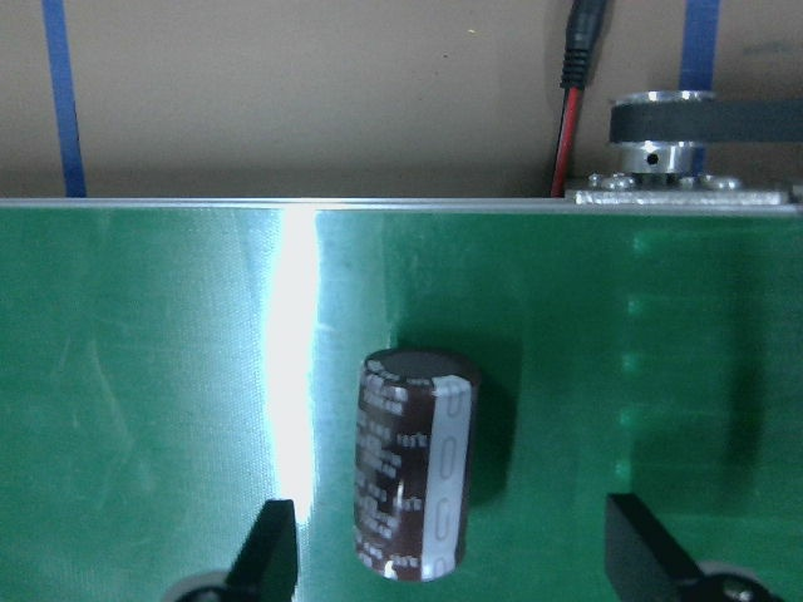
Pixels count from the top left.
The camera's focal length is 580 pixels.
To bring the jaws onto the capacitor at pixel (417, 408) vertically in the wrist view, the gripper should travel 3.6 cm up.
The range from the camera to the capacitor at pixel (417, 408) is 13.7 cm.
